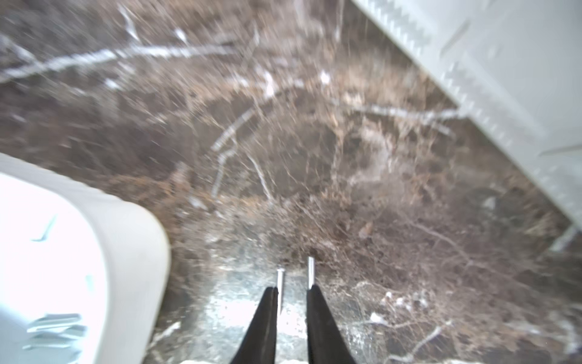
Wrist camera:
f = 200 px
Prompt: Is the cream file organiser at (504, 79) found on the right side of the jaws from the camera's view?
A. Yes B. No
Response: A

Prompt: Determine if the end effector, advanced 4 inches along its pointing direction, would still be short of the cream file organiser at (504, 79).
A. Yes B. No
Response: B

